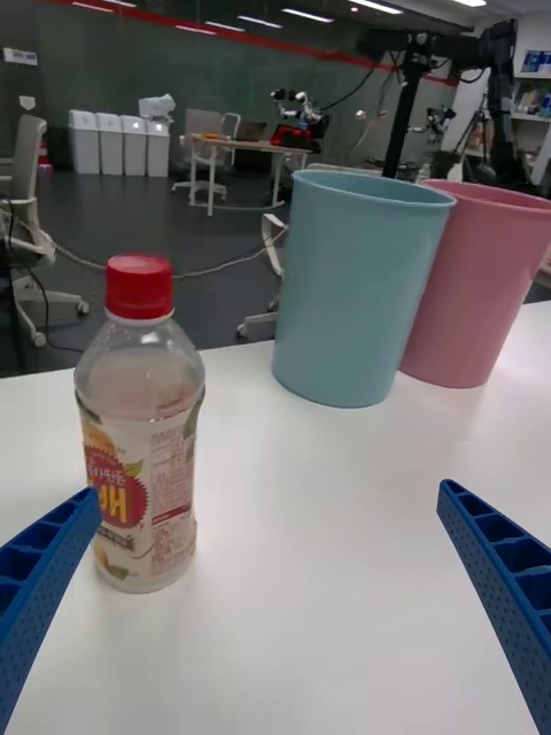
Input: the point at 455,123 or the point at 505,693 nearer to camera
Format: JSON
Output: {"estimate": "point at 505,693"}
Input: Which of the point at 229,391 and the point at 504,94 is the camera farther from? Format: JSON
Output: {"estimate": "point at 504,94"}
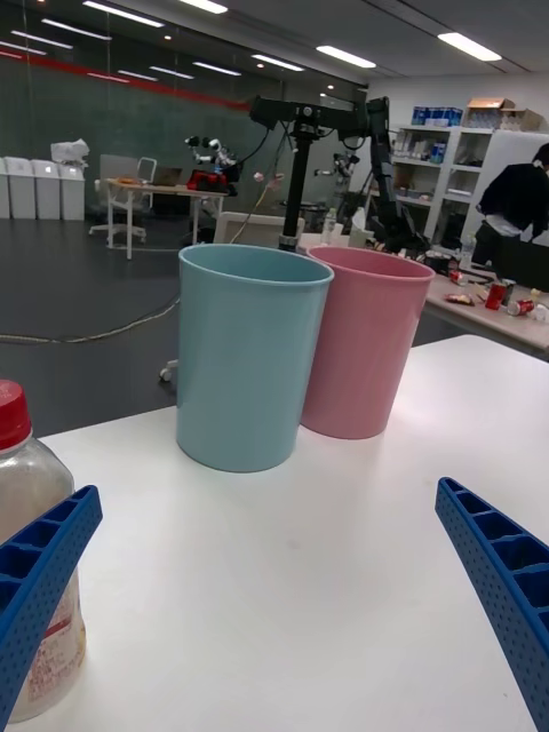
Input: the point at 125,535 or the point at 77,121 nearer to camera
Format: JSON
Output: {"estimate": "point at 125,535"}
Input: Which of the point at 495,295 and the point at 477,490 is the camera farther from? Format: JSON
Output: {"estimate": "point at 495,295"}
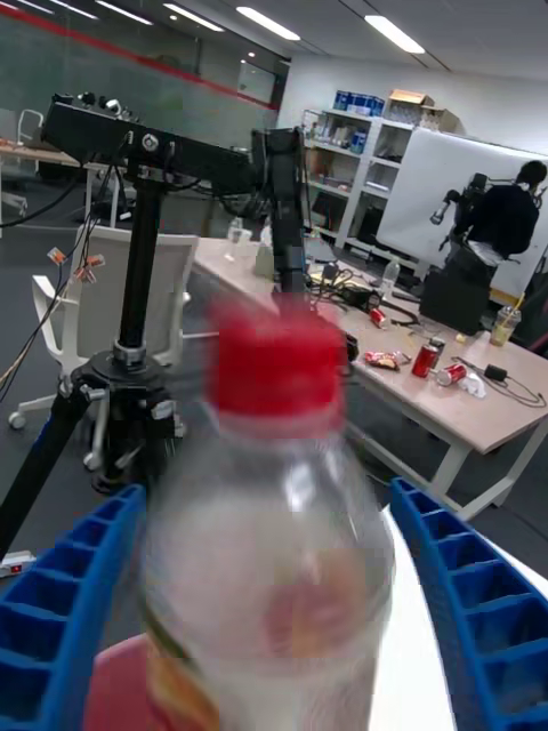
Input: the point at 19,292 or the point at 71,30 nearer to camera
Format: JSON
Output: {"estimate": "point at 19,292"}
Input: Which of the point at 514,280 and the point at 35,532 is the camera farther from? Format: JSON
Output: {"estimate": "point at 514,280"}
